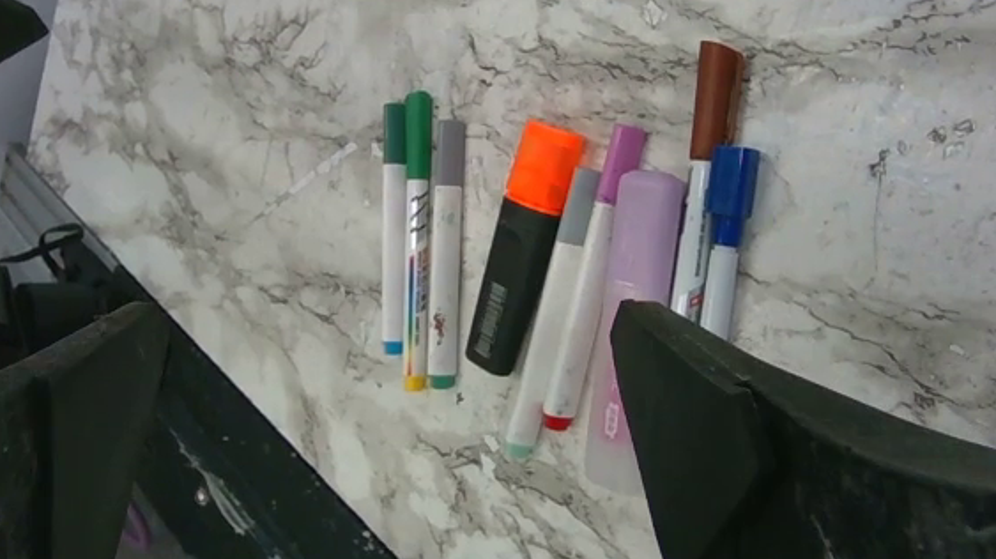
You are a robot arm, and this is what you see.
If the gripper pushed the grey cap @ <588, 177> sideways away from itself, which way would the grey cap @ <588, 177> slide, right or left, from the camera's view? Right.
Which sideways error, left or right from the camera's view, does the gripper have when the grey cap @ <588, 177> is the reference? Left.
